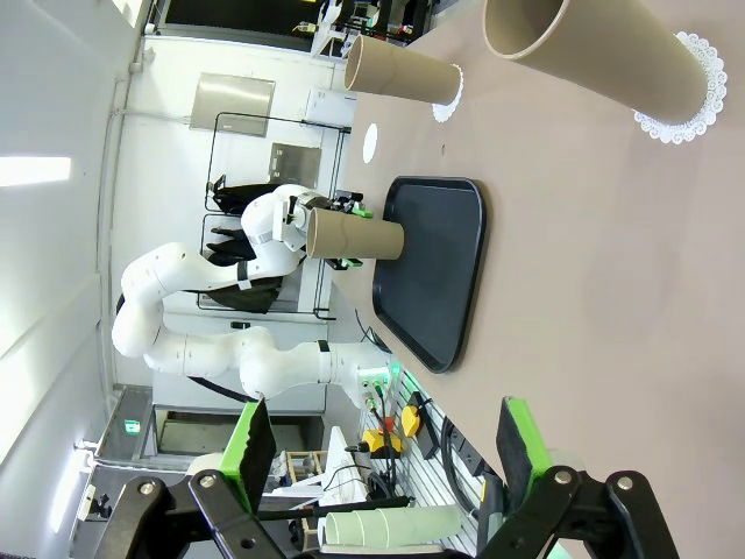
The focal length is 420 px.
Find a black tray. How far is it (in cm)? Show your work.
Location: (423, 290)
Edges: (412, 350), (441, 178)
Size in pixels = sqrt((441 - 412)**2 + (350 - 178)**2) = 174 px
True size ~ 26.3 cm
Distance = focal length * true size / size in pixels = 420 * 26.3 / 174 = 63.5 cm
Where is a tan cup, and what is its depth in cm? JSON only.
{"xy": [384, 69], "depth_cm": 52.4}
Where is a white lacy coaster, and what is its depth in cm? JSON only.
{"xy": [668, 133], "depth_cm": 24.9}
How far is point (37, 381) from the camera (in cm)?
222.9
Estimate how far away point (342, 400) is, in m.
4.04
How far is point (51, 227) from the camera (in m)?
2.42
